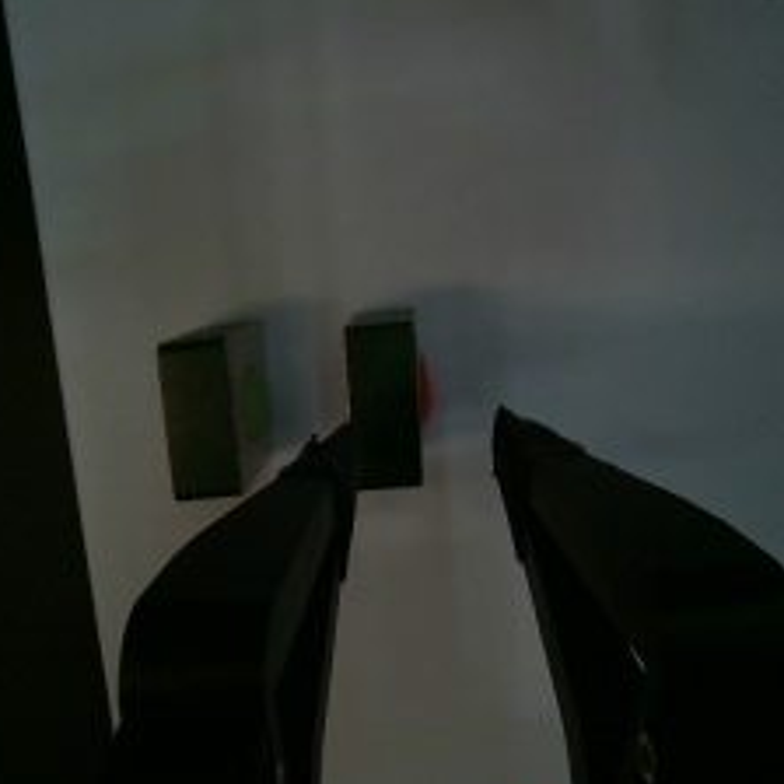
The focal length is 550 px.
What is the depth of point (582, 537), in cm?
9.2
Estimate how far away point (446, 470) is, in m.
0.197
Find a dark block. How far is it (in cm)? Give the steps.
Position in the image: (383, 348)
Opposite edges: (353, 402), (419, 398)
Apparent size = √((419 − 353)² + (402 − 398)²) = 66 px
Physical size ≈ 1.9 cm
Distance = focal length × physical size ÷ apparent size = 550 × 1.9 ÷ 66 = 15.8 cm
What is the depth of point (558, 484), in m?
0.101
